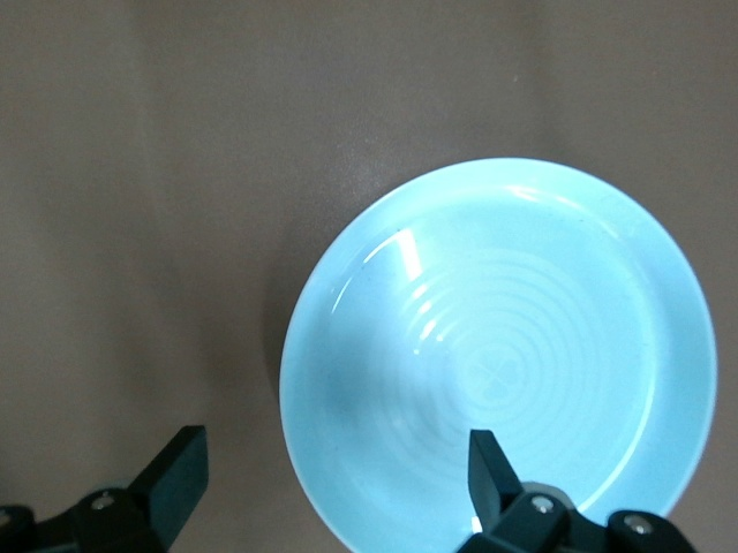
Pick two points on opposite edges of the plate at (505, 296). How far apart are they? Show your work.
Actual size ~ 19.5 cm
Edge pixels: (280, 388), (709, 313)
Size in the image = sqrt((709 - 280)**2 + (388 - 313)**2) = 436 px
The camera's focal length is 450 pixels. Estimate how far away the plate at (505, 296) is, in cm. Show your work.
Depth = focal length * actual size / size in the image = 450 * 19.5 / 436 = 20.1 cm
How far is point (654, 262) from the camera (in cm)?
20.2
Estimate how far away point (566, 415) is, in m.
0.21
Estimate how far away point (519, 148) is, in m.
0.20
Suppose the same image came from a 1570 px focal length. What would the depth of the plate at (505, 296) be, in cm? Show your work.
Depth = focal length * actual size / size in the image = 1570 * 19.5 / 436 = 70.2 cm
